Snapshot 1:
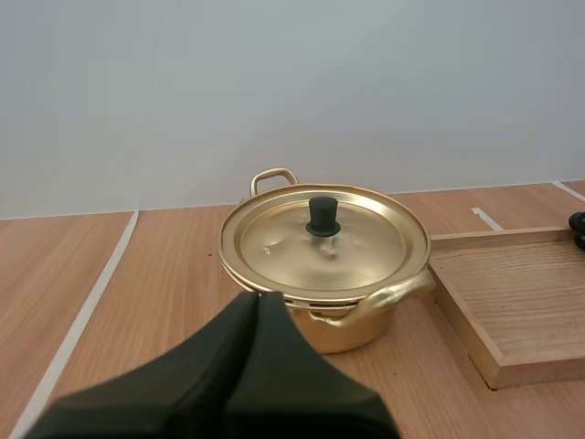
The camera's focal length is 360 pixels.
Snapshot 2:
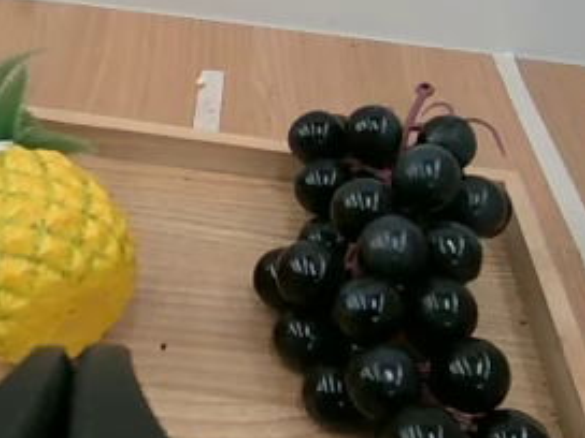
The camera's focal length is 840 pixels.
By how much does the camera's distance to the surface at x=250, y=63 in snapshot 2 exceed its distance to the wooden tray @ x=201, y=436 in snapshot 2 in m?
0.193 m

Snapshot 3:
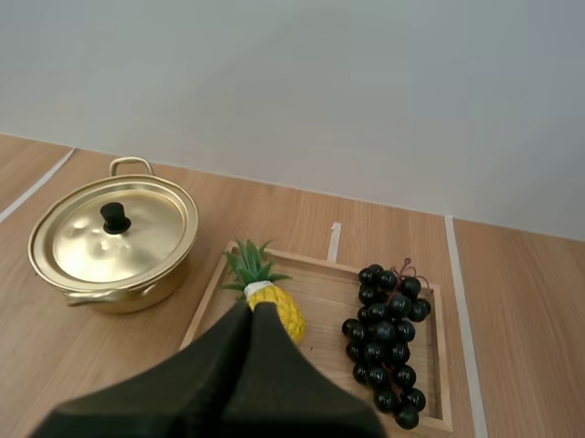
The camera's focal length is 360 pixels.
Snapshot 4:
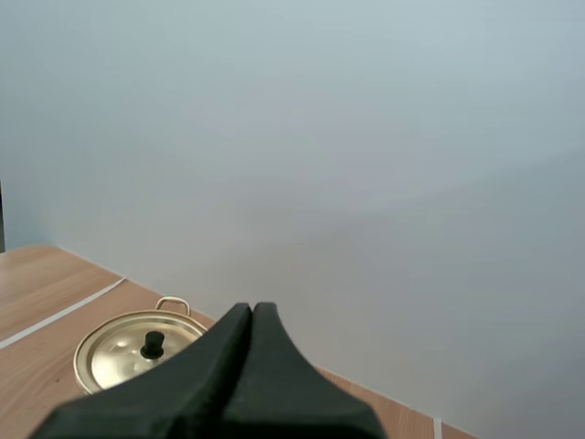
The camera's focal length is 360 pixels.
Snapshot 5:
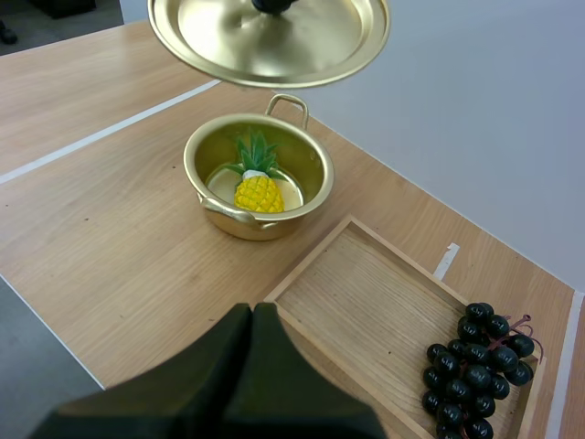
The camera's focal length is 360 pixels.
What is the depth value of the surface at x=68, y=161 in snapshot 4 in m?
0.663 m

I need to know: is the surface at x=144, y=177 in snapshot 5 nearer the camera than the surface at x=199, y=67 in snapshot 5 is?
no

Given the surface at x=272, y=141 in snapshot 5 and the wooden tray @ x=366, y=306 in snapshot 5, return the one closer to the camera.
the wooden tray @ x=366, y=306 in snapshot 5

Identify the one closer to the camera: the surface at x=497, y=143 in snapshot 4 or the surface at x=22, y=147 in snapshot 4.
the surface at x=497, y=143 in snapshot 4

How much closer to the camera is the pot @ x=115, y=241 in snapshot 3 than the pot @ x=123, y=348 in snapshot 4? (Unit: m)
0.072 m

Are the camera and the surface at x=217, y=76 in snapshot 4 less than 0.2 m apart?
no

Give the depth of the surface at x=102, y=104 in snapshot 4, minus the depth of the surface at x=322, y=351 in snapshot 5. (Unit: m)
0.279 m

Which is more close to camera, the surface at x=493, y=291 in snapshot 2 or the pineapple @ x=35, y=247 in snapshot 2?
the pineapple @ x=35, y=247 in snapshot 2

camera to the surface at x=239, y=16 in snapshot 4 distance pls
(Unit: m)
0.493 m

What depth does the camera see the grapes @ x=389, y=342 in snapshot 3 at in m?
0.330 m

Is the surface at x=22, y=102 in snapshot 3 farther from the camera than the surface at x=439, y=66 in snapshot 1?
yes

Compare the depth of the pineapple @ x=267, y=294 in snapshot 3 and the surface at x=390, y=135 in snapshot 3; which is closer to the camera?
the pineapple @ x=267, y=294 in snapshot 3

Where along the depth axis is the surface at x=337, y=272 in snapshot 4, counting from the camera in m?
0.551 m

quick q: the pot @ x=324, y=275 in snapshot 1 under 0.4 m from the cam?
yes

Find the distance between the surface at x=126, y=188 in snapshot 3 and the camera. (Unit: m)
0.427 m

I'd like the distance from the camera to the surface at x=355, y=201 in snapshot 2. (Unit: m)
0.272 m

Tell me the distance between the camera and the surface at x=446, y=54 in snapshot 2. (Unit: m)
0.482 m

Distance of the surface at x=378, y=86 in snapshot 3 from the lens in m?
0.416 m

